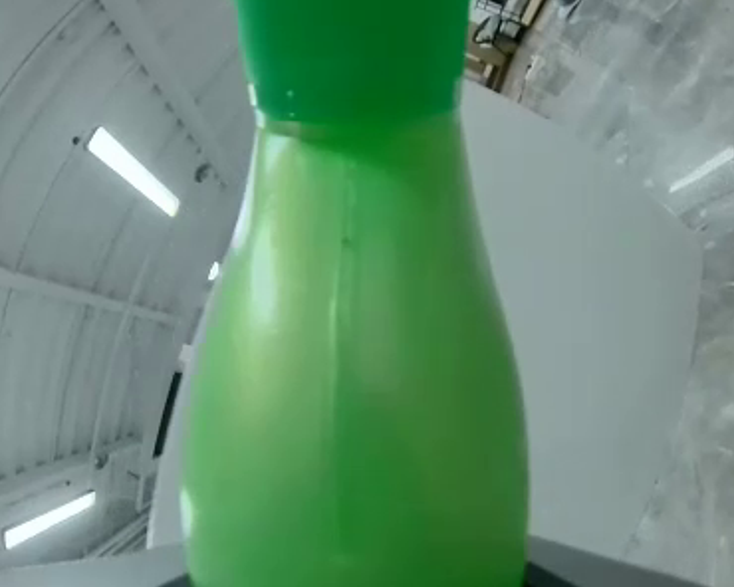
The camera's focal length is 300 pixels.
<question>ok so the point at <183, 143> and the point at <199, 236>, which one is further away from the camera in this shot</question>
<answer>the point at <199, 236></answer>
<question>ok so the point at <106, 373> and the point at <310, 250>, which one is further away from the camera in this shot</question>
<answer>the point at <106, 373></answer>
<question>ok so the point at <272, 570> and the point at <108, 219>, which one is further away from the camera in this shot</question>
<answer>the point at <108, 219></answer>
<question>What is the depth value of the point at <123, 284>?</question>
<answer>9.0 feet</answer>
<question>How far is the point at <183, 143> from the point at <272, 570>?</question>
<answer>13.1 feet</answer>
